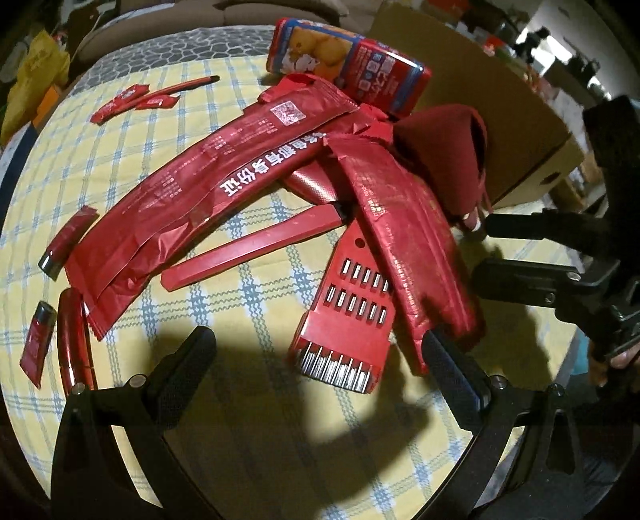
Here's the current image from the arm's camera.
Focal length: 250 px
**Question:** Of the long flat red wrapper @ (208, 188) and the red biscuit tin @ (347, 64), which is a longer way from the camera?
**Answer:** the red biscuit tin

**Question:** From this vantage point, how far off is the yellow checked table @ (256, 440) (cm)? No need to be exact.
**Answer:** 9 cm

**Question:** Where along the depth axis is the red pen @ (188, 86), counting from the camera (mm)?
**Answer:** 183 mm

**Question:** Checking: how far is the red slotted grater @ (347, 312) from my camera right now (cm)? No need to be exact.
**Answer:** 12 cm

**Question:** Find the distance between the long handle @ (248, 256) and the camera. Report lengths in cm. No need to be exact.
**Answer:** 13 cm

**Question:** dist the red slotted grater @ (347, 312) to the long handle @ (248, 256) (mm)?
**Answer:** 59 mm

